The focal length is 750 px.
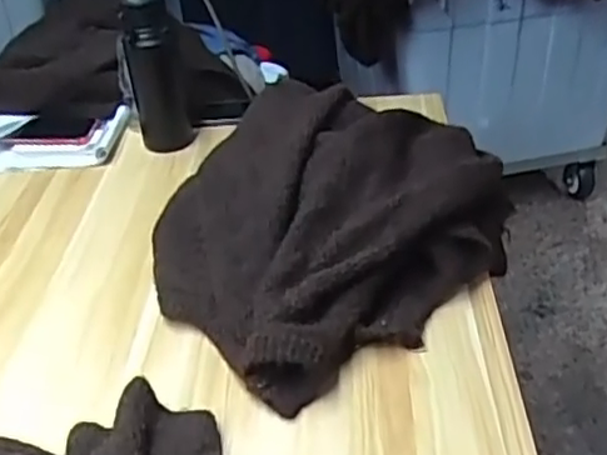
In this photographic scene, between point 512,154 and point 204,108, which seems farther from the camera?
point 512,154

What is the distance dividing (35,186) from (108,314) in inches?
9.07

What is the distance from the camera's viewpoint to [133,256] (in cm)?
119.1

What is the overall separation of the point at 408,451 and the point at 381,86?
50.26 inches

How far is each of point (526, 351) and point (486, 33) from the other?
30.22 inches

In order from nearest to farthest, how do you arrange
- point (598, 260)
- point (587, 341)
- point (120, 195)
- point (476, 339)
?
point (476, 339) → point (120, 195) → point (587, 341) → point (598, 260)

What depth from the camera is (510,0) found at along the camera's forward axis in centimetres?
179.0

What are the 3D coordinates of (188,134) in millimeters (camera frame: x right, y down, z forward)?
(-194, -157, 1270)

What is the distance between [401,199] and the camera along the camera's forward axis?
871 millimetres

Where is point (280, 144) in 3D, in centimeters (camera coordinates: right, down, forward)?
(-2.7, -9.9, 89.7)

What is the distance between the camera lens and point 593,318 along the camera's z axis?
1831mm

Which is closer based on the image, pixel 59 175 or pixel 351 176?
pixel 351 176

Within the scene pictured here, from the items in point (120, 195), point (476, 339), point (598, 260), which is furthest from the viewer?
point (598, 260)

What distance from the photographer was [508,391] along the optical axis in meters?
0.774

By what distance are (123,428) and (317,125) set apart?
431 mm

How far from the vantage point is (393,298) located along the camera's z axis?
0.835m

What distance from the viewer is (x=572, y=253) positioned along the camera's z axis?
6.669ft

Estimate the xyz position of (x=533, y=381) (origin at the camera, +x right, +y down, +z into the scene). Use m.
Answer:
(0.511, 0.343, 1.678)

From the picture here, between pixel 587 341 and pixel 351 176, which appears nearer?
pixel 351 176

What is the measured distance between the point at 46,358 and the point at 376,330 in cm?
60.5

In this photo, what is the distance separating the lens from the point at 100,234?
1.152 m

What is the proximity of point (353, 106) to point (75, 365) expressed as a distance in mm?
604

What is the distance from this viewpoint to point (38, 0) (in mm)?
1874
